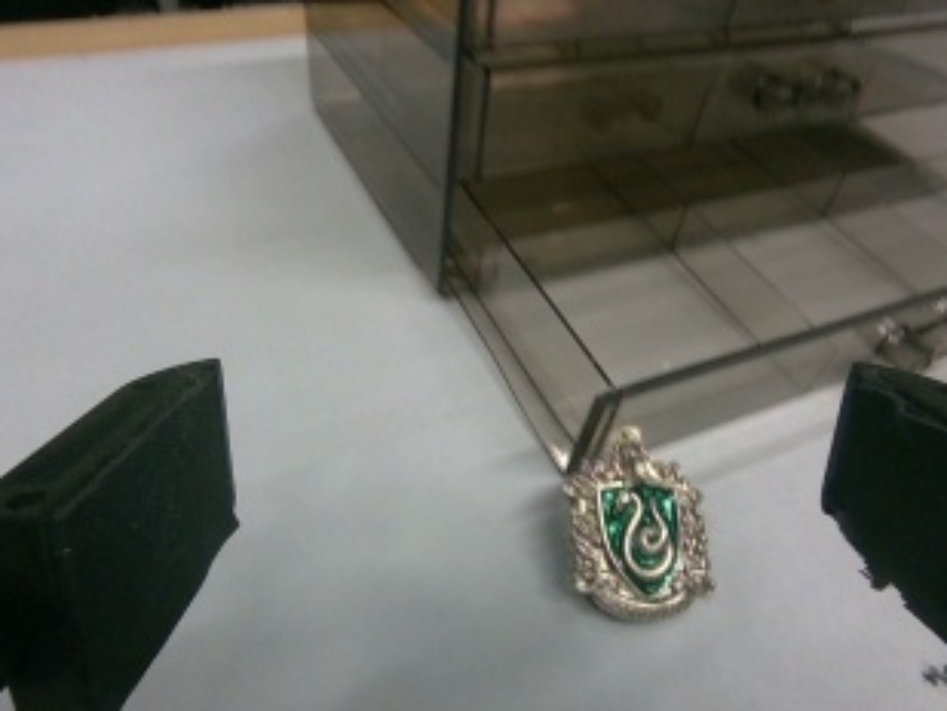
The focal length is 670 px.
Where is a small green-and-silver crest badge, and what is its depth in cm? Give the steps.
Location: (635, 501)
Endpoints: (622, 433), (648, 618)
Apparent size = √((648 - 622)² + (618 - 433)²) = 187 px
True size ≈ 4.0 cm
Distance = focal length × true size / apparent size = 670 × 4.0 / 187 = 14.3 cm
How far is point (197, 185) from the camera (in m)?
0.229
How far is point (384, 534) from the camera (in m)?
0.144
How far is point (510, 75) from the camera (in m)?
0.157
